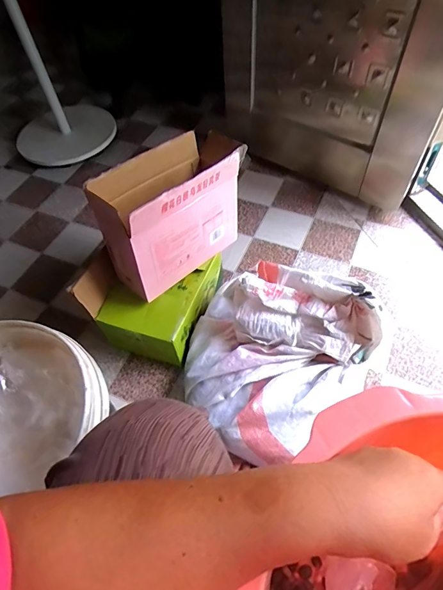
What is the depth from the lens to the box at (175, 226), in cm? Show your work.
Edge pixels: (96, 220), (246, 145)
True size parallel to the image plane: about 36.5 cm
Size in pixels = sqrt((246 - 96)^2 + (220 - 145)^2) = 168 px
Focal length: about 370 px
Depth = focal length * true size / size in pixels = 370 * 36.5 / 168 = 80.4 cm
